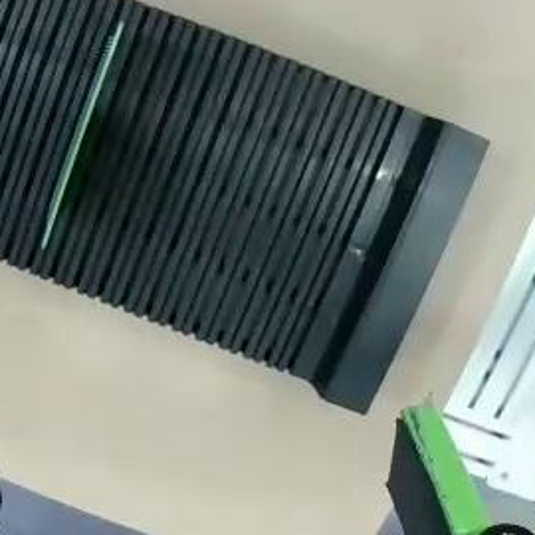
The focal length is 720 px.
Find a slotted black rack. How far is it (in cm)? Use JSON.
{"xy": [254, 203], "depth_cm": 41.8}
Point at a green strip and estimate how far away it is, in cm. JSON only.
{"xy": [113, 40], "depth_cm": 39.9}
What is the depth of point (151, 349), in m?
0.45
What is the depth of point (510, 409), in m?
0.61
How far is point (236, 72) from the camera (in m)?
0.41
